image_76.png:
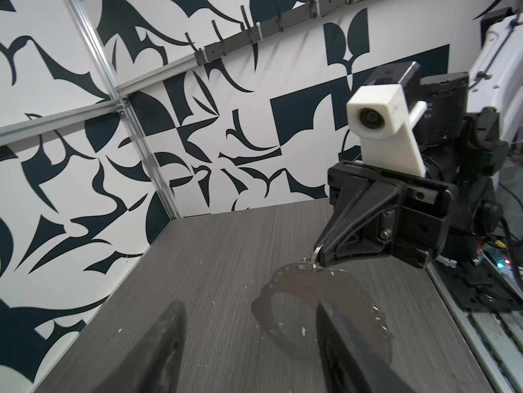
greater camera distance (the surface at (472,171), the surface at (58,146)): the surface at (58,146)
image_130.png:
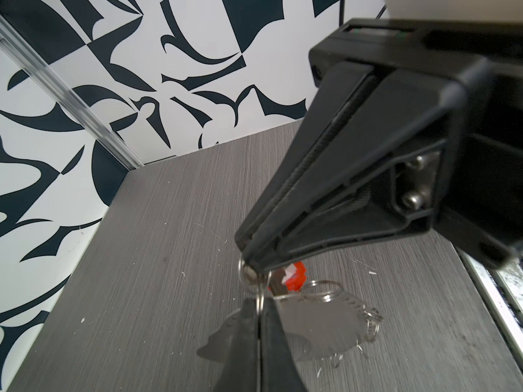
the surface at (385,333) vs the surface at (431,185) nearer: the surface at (431,185)
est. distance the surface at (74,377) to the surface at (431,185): 0.511 m
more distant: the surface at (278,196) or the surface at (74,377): the surface at (74,377)
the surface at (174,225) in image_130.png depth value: 0.460 m
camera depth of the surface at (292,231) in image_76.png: 0.597 m
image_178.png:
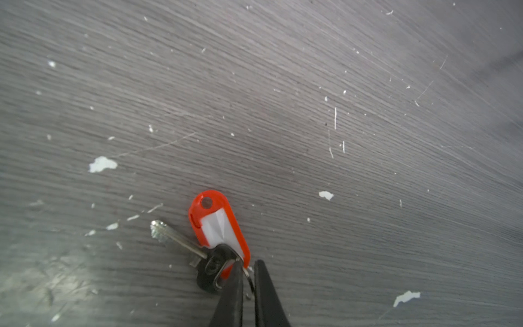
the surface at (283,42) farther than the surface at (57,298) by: 0.055 m
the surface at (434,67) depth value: 0.196 m
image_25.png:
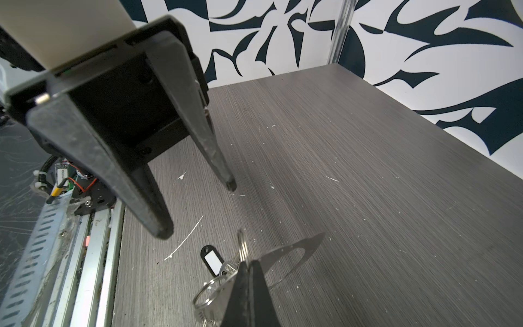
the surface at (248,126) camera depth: 0.466 m
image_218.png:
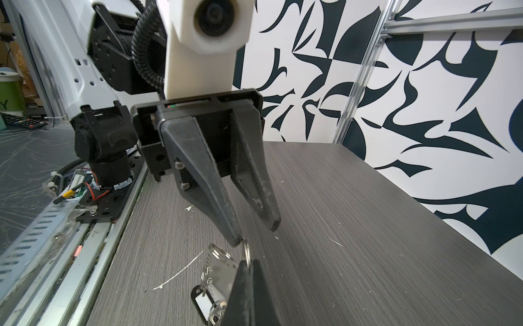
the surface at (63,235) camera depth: 0.283 m
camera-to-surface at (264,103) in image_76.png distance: 0.656 m
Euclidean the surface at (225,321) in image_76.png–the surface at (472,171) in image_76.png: 0.422 m
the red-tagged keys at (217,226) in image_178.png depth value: 0.096 m
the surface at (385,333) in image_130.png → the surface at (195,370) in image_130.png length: 0.236 m
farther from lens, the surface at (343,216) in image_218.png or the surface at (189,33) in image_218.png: the surface at (343,216) in image_218.png
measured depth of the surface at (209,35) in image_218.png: 0.089 m
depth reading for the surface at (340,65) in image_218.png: 0.678 m
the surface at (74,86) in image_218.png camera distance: 0.283 m
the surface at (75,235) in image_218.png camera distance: 0.289 m
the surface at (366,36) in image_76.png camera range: 0.548 m
